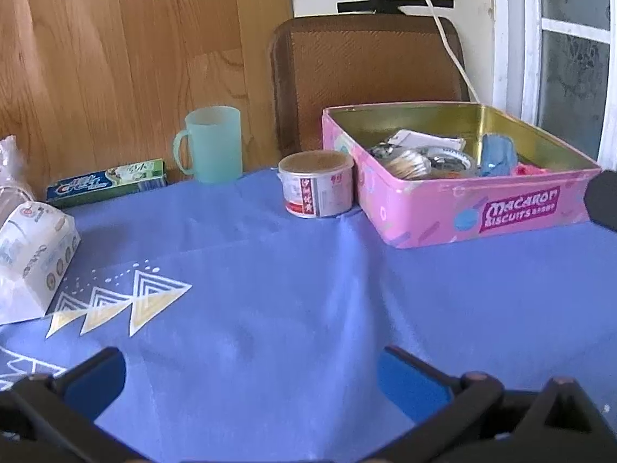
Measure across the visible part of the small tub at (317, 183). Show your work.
True size ~ 8.2 cm
Opposite edges: (281, 185), (353, 182)
Size in the image = sqrt((353 - 281)**2 + (185 - 182)**2) = 72 px
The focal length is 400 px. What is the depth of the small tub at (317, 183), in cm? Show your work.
Distance from the camera = focal length * true size / size in the image = 400 * 8.2 / 72 = 45.6 cm
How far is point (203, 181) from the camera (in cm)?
59.1
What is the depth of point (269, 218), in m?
0.46
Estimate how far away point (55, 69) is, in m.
0.54
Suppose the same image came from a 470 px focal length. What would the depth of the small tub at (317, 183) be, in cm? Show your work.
Distance from the camera = focal length * true size / size in the image = 470 * 8.2 / 72 = 53.5 cm
